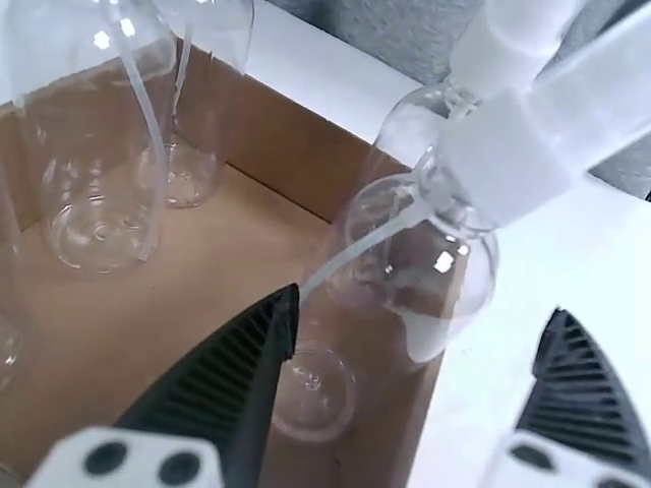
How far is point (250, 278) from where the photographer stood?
21.6 centimetres

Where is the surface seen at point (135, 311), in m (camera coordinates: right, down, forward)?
(-0.081, 0.027, 0.188)

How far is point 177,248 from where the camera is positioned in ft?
0.695

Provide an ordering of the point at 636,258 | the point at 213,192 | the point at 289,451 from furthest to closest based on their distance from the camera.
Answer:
the point at 636,258 > the point at 213,192 > the point at 289,451

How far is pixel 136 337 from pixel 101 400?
0.026 meters

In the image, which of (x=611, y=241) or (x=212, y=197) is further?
(x=611, y=241)

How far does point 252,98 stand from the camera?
0.219 m

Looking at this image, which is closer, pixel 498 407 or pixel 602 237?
pixel 498 407

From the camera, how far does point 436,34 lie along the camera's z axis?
354mm

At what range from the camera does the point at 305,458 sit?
0.172m

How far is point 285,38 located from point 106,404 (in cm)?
29.1

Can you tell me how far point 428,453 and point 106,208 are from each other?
0.552 ft

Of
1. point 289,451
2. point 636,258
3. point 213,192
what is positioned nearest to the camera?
point 289,451

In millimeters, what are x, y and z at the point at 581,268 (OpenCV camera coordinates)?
(159, 16, 298)

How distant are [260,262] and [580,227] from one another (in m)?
0.237

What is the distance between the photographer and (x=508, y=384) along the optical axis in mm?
215

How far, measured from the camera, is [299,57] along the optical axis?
0.343m

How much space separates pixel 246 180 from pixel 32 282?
0.112 metres

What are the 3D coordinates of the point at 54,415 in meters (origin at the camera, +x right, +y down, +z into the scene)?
(-0.095, 0.058, 0.155)

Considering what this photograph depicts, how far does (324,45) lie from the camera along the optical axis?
367 mm

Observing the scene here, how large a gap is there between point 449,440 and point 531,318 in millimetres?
97

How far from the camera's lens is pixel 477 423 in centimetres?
19.6
